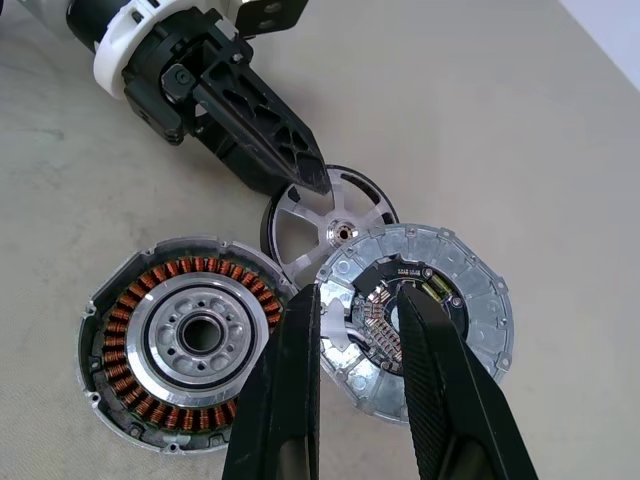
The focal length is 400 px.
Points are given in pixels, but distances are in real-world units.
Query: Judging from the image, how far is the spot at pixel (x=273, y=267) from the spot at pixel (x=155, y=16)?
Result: approx. 0.122 meters
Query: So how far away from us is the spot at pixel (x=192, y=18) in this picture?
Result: approx. 0.174 meters
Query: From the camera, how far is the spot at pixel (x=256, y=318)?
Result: approx. 0.186 meters
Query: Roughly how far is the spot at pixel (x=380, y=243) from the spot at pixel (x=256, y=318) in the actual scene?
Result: approx. 0.071 meters
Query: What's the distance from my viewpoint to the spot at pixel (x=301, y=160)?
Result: approx. 0.192 meters
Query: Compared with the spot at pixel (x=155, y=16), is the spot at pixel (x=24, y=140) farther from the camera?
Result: yes
